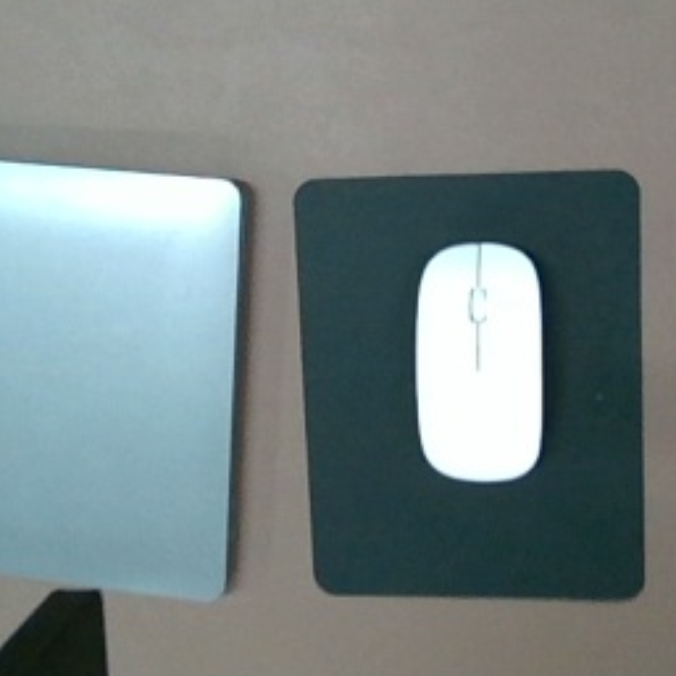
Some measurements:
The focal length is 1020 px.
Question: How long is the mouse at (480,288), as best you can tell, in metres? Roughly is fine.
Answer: 0.11 m

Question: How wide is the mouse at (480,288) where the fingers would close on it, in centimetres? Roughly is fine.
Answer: 6 cm

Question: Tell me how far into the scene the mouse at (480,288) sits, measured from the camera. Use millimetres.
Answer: 473 mm

